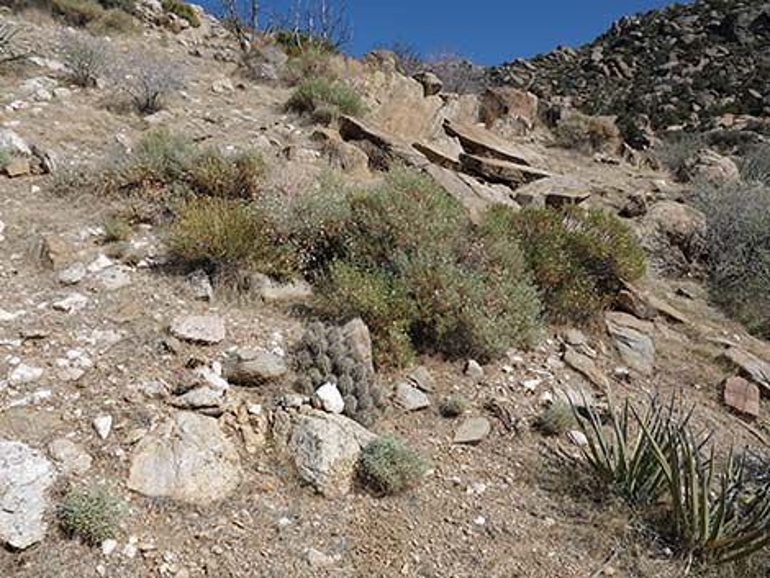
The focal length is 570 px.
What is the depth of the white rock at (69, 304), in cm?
380.5
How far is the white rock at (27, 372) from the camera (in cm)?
311.9
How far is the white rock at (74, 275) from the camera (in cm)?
413.3
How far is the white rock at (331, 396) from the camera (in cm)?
336.1
